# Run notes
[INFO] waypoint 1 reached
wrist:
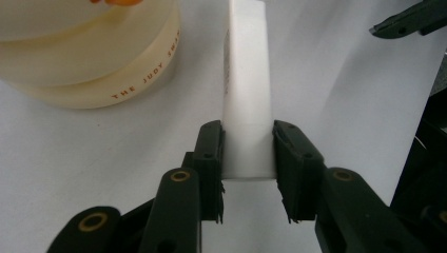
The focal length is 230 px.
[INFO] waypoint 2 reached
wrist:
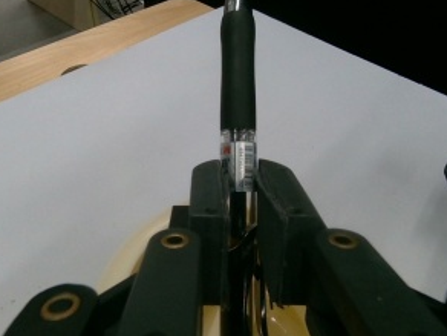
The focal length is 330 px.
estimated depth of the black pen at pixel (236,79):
4 inches.
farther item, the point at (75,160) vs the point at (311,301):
The point at (75,160).
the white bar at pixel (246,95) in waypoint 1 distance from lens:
3 inches.
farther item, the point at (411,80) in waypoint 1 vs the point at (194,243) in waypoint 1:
The point at (411,80) in waypoint 1.
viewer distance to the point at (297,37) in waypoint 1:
6 inches.
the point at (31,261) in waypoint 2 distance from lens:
8 inches.
